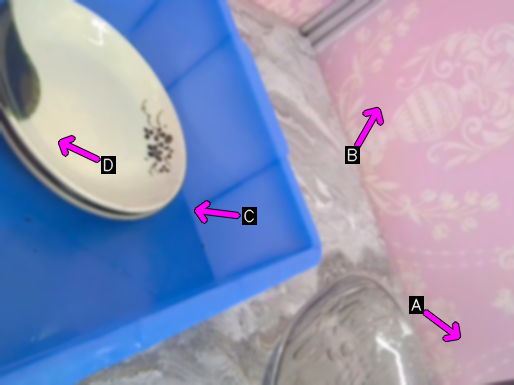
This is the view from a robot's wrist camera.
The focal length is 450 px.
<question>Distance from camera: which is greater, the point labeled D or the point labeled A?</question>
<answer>The point labeled A.</answer>
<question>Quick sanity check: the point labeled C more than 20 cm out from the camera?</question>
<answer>Yes.</answer>
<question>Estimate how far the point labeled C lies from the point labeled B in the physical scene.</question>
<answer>Roughly 49.1 cm.</answer>
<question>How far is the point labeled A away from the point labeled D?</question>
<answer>Roughly 65.0 cm.</answer>
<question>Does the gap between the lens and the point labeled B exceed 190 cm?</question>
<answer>No.</answer>
